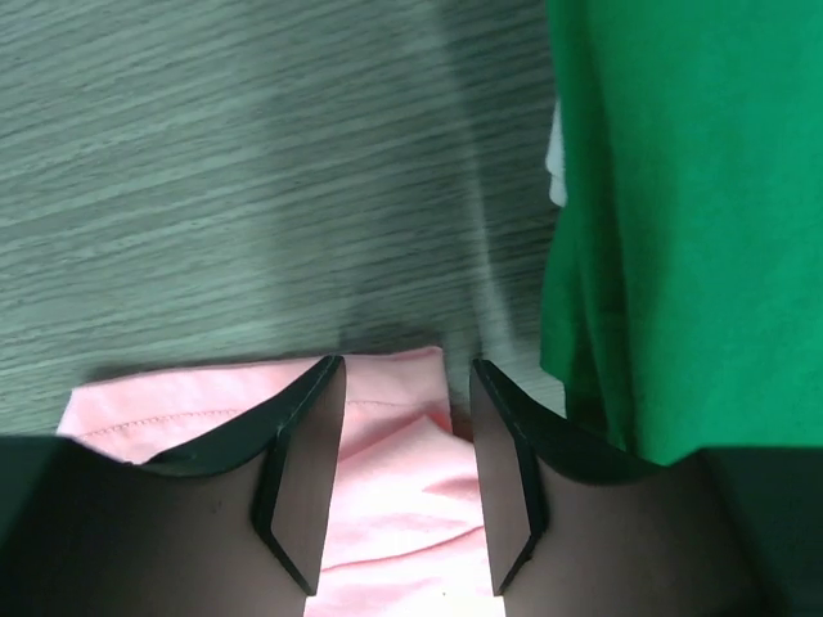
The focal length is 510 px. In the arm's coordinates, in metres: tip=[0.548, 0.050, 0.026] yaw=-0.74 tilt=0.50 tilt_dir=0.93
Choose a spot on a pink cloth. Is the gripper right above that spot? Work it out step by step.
Pink cloth: pixel (404, 553)
Where the gripper would land: (404, 363)
Error right in the image ≈ 0.000 m
Error up in the image ≈ -0.081 m
Image right, in the arm's axes = (cos(yaw), sin(yaw)) = (cos(-0.74), sin(-0.74)) = (0.738, -0.674)
Image up, in the arm's axes = (-sin(yaw), cos(yaw)) = (0.674, 0.738)
Move = error right · image right + error up · image up = 0.000 · (0.738, -0.674) + (-0.081) · (0.674, 0.738) = (-0.055, -0.060) m
Target = tip + move = (0.548, 0.050) + (-0.055, -0.060) = (0.493, -0.010) m
Length of the move = √((-0.055)² + (-0.060)²) = 0.081 m
Lined up (within 0.02 m)? 0.081 ≥ 0.02, so no
